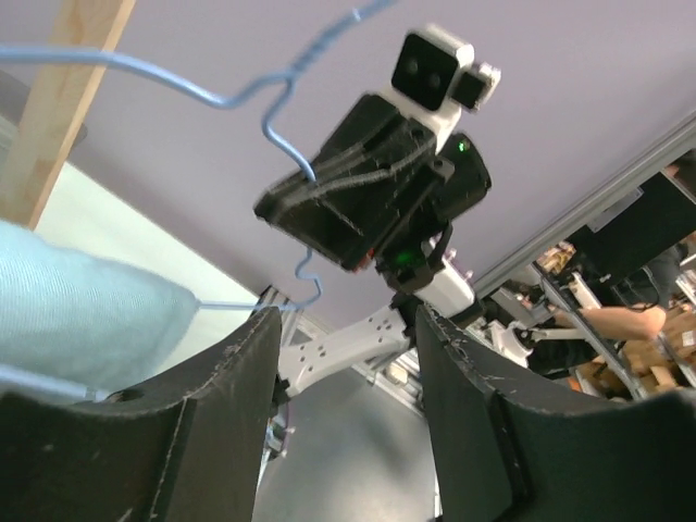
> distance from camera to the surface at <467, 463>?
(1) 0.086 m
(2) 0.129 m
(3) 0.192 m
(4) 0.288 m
1
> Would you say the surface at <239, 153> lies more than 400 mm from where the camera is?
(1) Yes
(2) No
1
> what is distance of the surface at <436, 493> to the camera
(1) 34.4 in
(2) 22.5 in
1
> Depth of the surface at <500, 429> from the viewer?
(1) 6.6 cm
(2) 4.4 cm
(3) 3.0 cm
1
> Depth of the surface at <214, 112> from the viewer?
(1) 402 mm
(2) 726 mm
2
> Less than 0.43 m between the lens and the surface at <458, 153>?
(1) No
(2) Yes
2
